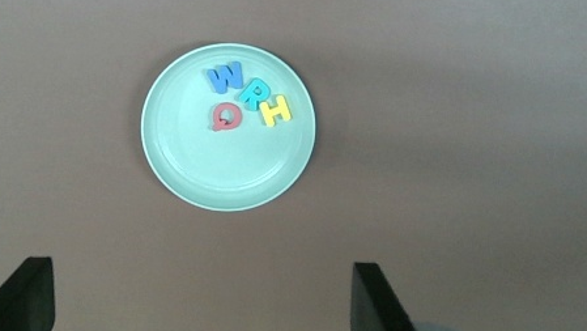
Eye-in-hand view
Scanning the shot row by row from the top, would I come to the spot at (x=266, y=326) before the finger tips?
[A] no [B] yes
[A] no
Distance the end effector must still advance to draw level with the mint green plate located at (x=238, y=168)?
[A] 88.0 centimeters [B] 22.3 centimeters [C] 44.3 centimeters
[C] 44.3 centimeters
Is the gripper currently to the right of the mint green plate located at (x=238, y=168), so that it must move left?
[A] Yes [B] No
[B] No
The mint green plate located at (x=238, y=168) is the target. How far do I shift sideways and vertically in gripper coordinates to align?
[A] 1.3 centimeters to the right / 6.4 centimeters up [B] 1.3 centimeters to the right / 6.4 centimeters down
[B] 1.3 centimeters to the right / 6.4 centimeters down
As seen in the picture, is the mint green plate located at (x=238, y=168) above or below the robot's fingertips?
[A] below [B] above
[B] above
